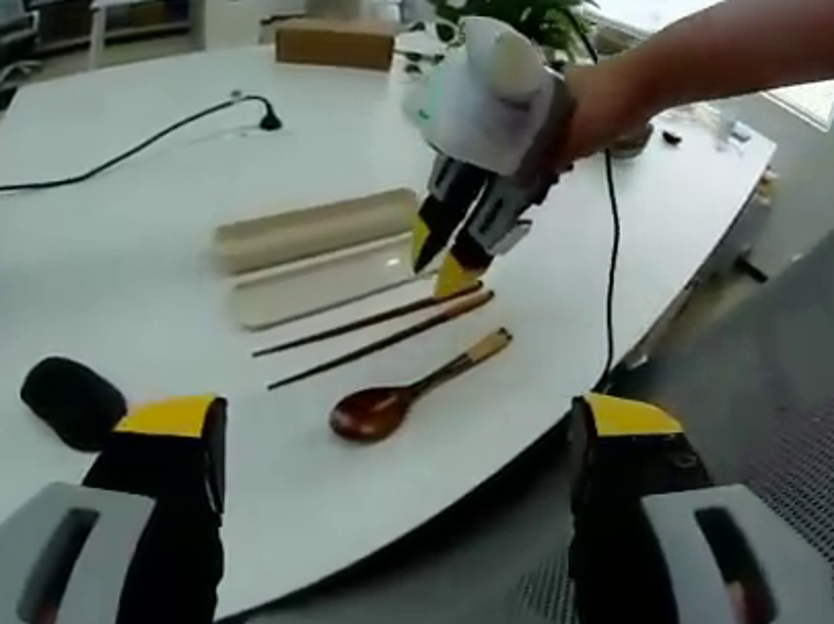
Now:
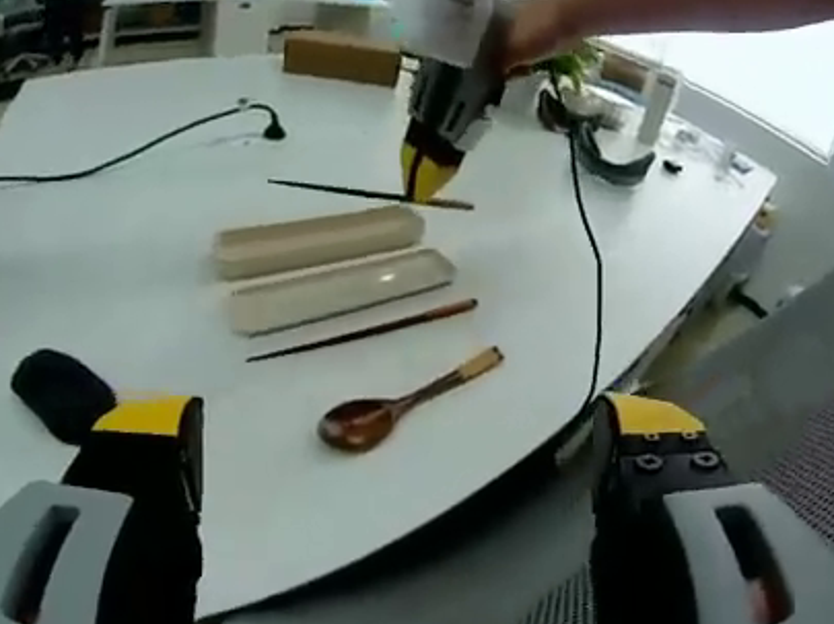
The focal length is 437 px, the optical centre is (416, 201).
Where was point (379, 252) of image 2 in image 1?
[382, 237]
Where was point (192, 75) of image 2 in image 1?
[184, 71]
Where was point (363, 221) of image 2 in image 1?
[363, 207]
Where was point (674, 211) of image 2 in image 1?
[675, 183]
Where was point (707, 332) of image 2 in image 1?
[713, 303]
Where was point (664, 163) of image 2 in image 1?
[663, 135]
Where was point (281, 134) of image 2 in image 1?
[277, 124]
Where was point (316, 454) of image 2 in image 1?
[329, 445]
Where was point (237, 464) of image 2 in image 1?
[251, 461]
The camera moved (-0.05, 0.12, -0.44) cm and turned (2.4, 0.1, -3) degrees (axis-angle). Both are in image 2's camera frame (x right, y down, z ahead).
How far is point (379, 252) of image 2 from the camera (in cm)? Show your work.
In image 1: (382, 237)
Lens distortion: small
Without the rotation = (382, 237) rotated by (-2.4, -0.1, 3) degrees = (379, 254)
Disparity in y = 254 − 252 = 2 px, too small to triangulate
Estimated depth ≈ 48.6 cm
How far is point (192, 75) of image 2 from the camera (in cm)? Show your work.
In image 1: (184, 71)
Lens distortion: too large to triangulate
Estimated depth ≈ 93.8 cm
